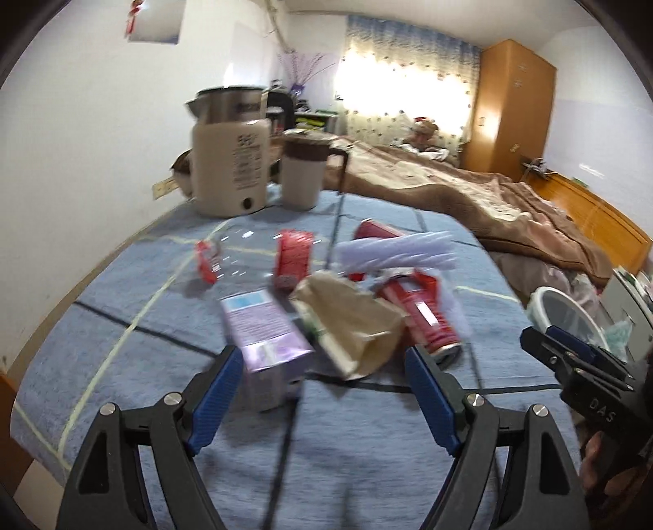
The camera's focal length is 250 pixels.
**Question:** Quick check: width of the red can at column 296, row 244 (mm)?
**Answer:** Looks like 30 millimetres.

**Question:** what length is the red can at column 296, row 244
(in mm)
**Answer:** It's about 57 millimetres long.

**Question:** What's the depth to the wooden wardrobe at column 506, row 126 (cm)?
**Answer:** It's about 136.8 centimetres away.

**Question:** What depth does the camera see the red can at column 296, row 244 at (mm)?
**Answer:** The depth is 227 millimetres.

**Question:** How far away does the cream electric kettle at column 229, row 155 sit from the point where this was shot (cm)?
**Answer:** Estimated at 32.4 centimetres.

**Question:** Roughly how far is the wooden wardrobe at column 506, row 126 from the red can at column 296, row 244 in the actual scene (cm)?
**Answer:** Straight line: 230.8 centimetres.

